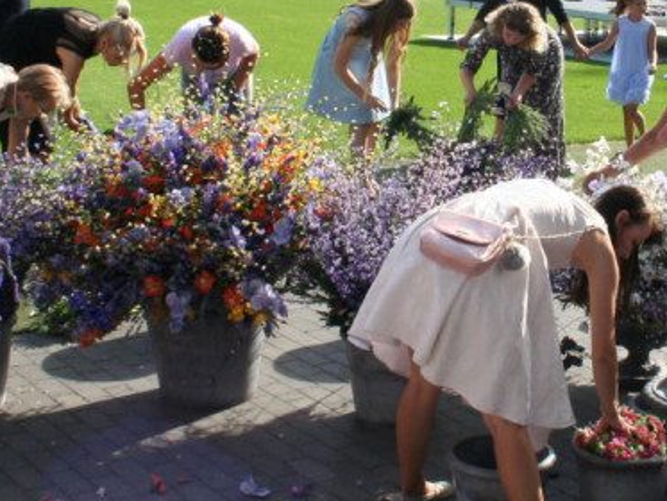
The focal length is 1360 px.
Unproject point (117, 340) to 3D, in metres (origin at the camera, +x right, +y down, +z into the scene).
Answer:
(-1.09, 0.45, 7.28)

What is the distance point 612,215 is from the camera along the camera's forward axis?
495 centimetres

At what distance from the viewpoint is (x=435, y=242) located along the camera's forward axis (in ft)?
14.9

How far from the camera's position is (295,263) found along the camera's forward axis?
5898 mm

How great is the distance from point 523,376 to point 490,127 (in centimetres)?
262

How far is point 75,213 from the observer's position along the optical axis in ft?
19.1

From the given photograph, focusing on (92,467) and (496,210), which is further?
(92,467)

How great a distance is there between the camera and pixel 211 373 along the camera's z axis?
244 inches

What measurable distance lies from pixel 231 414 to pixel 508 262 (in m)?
2.13

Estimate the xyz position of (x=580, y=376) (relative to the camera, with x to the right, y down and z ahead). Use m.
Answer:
(1.19, 0.61, 6.59)

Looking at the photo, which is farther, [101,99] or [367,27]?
[101,99]

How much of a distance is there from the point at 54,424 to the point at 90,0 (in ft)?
53.9

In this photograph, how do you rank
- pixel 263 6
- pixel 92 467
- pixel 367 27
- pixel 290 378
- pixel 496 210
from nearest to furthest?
pixel 496 210, pixel 92 467, pixel 290 378, pixel 367 27, pixel 263 6

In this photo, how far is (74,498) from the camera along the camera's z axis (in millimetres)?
5383

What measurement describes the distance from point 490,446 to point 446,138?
2.05m

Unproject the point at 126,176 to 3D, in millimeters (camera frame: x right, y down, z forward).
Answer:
(-843, -312, 5748)

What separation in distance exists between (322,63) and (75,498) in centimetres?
434

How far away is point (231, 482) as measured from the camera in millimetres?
5517

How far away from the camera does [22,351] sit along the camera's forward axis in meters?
7.07

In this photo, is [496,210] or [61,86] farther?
[61,86]

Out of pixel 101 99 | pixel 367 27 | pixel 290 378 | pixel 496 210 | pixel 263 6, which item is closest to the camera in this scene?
pixel 496 210

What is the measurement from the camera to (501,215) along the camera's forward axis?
4.58 meters

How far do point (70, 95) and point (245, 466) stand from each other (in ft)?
8.39
